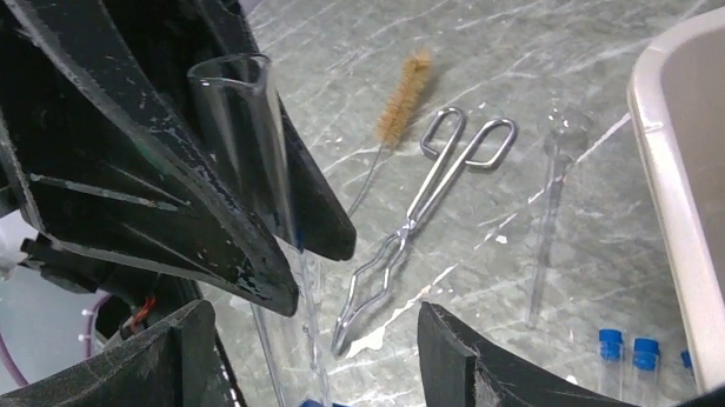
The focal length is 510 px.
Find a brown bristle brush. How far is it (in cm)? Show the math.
Pixel: (404, 102)
Edge pixels: (356, 208), (426, 50)
Size in pixels = sqrt((426 - 356)**2 + (208 - 50)**2) = 173 px
Actual size ~ 15.9 cm
Distance from the camera = focal length * actual size / size in pixels = 510 * 15.9 / 173 = 46.9 cm
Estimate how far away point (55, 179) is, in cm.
13.5
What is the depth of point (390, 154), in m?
0.474
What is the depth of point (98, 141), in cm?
13.7
